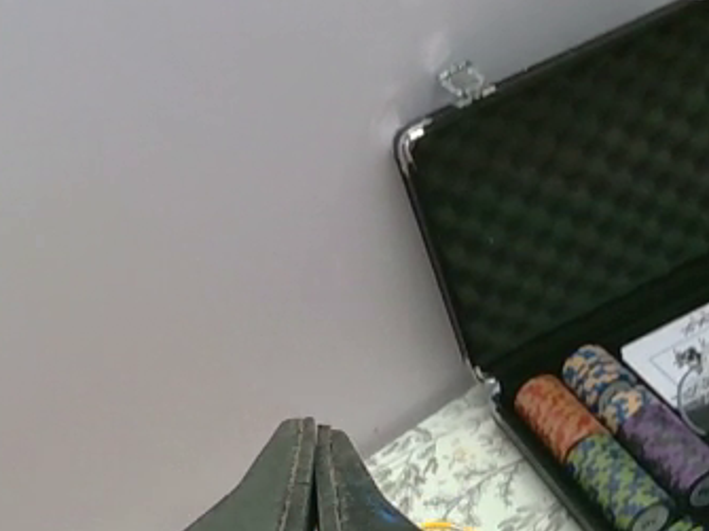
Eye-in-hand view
Point (606, 161) is at a depth of 0.614 metres.
In this image, the depth of point (333, 392) is roughly 0.621 metres.
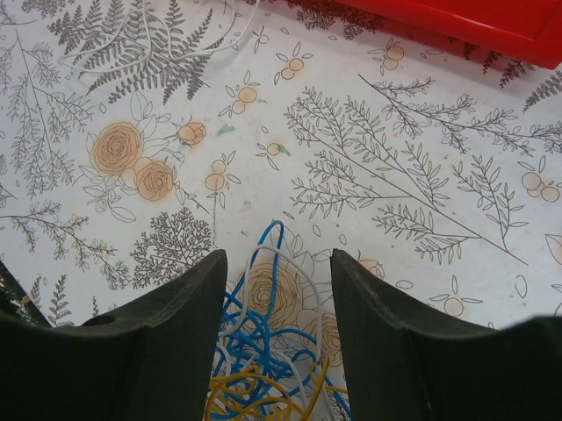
Point (273, 196) is at a depth of 0.205 metres.
In this image, the depth of point (432, 184) is roughly 0.187 metres.
